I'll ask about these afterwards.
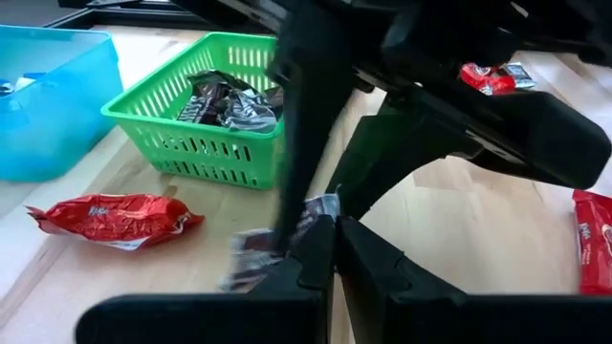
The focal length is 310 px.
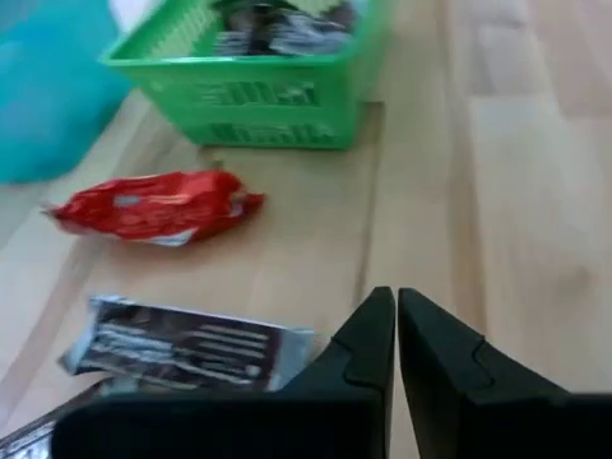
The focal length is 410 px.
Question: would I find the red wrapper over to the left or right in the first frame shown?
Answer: left

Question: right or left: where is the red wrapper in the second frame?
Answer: left

